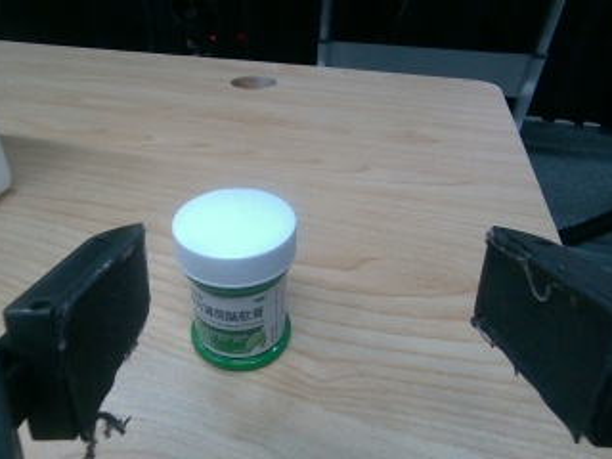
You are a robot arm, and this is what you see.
<question>Wider than 0.02 m? I mean the white lid seen at (236, 224).</question>
<answer>Yes.</answer>
